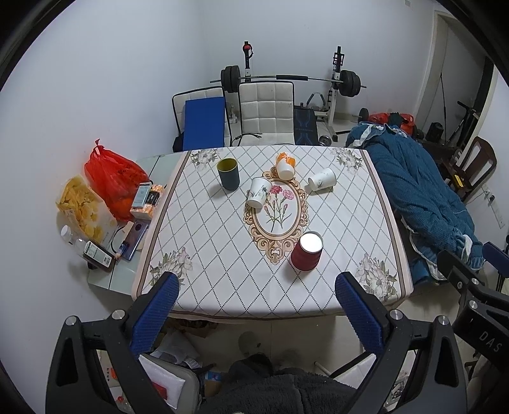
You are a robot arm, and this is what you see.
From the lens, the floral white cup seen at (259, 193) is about 62.6 cm away.
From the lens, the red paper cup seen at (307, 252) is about 45.0 cm away.
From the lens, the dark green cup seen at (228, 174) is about 63.6 cm away.
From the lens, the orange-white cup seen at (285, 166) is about 68.0 cm away.
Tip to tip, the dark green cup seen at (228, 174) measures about 12.0 cm.
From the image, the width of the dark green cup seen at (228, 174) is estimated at 6.7 cm.
